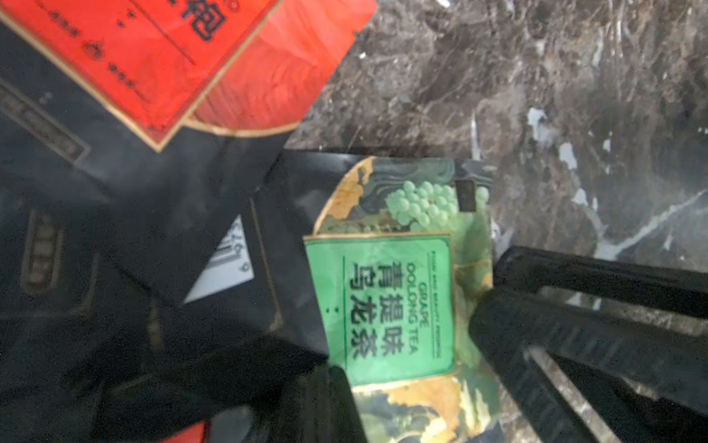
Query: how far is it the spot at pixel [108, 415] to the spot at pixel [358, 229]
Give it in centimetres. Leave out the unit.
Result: 6.1
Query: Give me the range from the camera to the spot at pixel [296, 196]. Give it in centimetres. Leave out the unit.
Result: 9.4
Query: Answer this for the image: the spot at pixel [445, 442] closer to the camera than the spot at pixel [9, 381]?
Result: no
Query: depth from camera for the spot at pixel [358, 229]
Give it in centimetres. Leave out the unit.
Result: 9.9
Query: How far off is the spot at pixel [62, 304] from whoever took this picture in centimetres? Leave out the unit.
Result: 6.3
